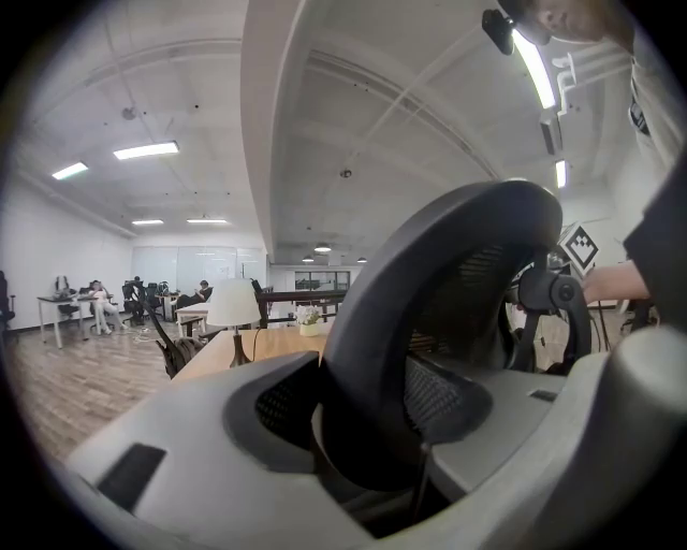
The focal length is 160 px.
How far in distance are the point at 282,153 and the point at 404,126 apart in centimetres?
214.2

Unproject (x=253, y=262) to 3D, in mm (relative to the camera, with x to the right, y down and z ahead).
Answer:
(-3029, -310, 4661)

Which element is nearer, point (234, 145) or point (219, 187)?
point (234, 145)

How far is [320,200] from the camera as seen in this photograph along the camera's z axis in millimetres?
4146

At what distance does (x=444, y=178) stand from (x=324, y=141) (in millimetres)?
2917

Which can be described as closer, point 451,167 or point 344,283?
point 451,167

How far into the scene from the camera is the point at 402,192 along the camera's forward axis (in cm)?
396.7

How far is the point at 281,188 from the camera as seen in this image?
11.326 ft

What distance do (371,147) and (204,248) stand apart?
5249mm

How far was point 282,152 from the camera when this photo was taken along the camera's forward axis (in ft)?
7.872

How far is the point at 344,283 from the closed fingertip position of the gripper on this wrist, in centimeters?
710.1

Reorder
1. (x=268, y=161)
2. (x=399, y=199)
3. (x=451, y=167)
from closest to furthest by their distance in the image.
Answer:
1. (x=268, y=161)
2. (x=451, y=167)
3. (x=399, y=199)

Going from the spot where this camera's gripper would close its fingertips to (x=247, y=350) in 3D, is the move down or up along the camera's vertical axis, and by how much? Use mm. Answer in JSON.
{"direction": "down", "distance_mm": 356}

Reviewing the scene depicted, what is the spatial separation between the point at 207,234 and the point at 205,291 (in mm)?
1763

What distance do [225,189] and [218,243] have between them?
65.79 inches

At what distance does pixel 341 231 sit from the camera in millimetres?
6364

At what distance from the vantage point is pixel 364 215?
16.945 ft

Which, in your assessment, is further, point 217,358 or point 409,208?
point 409,208

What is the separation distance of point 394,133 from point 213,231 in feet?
17.864

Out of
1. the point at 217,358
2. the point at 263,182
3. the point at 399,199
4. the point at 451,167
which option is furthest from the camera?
the point at 399,199

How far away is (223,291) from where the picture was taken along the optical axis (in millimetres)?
523

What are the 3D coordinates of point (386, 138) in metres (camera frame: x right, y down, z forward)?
(0.637, -2.320, 2.279)

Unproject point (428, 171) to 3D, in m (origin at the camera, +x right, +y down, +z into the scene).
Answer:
(1.784, -2.291, 3.101)

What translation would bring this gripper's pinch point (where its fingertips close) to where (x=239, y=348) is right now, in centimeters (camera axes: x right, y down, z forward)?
(-46.4, 26.3, 45.0)

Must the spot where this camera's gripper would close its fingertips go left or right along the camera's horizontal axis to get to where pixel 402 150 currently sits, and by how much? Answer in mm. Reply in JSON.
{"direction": "right", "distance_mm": 978}

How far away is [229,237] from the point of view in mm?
4321

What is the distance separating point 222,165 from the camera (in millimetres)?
2627
